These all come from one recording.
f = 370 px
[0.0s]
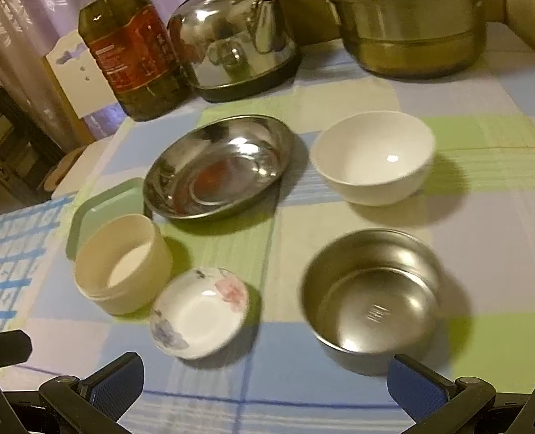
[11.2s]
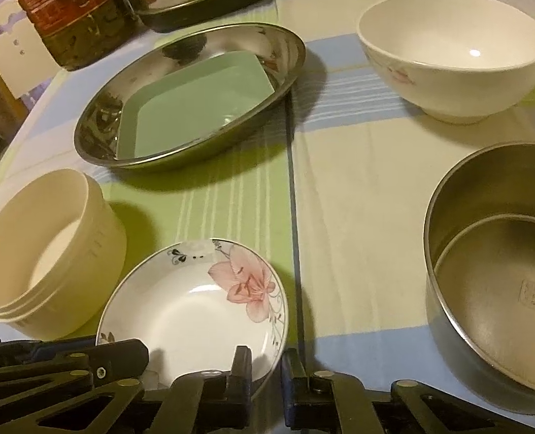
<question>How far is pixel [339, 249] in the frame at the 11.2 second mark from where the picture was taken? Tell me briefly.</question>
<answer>Its depth is about 0.197m.</answer>
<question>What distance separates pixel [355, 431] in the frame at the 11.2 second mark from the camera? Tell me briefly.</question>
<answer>Roughly 0.063m from the viewpoint.</answer>
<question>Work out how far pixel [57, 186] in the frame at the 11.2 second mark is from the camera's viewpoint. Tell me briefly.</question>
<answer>Close to 0.254m.</answer>
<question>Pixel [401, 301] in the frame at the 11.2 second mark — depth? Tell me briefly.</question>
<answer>Roughly 0.168m from the viewpoint.</answer>
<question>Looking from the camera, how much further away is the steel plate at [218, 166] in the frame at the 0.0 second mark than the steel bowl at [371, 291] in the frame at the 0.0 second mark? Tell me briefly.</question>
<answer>Roughly 0.211m.</answer>
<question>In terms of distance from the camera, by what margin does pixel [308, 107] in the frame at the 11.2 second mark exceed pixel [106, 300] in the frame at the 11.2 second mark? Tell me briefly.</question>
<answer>0.060m behind.</answer>
